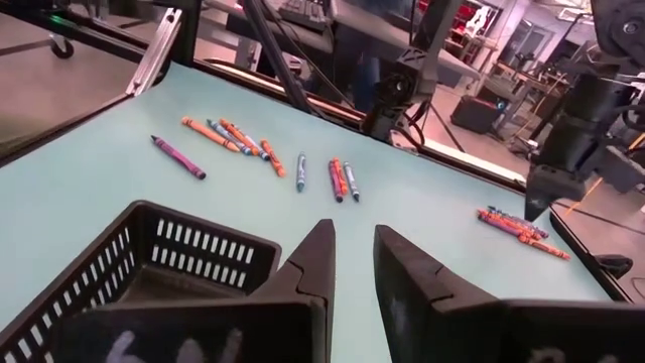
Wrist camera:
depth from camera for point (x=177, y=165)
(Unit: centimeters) 37.4
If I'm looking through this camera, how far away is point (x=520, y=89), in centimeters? 419.1
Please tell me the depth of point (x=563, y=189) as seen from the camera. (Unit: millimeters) 381
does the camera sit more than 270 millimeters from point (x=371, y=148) Yes.
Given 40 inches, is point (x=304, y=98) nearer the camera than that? Yes.
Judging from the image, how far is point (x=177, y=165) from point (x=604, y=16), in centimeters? 49.9
